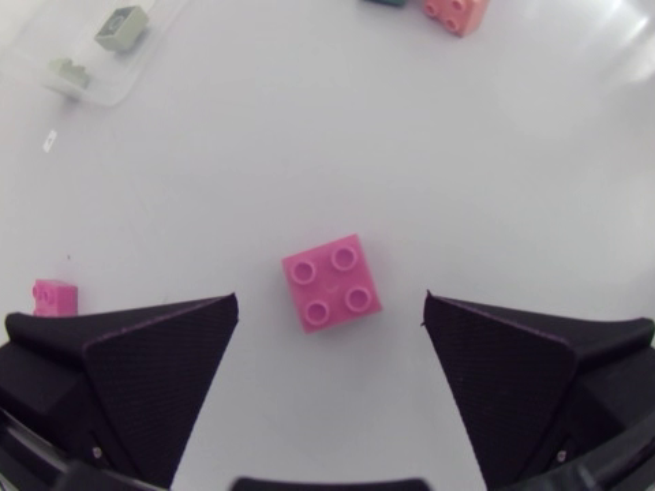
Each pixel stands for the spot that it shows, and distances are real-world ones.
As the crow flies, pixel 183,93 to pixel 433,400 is 8 in.
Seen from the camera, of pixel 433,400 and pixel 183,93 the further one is pixel 183,93.
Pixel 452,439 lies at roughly 5 in from the camera.
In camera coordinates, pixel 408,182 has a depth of 5 in.
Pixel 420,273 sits 5 in from the camera.
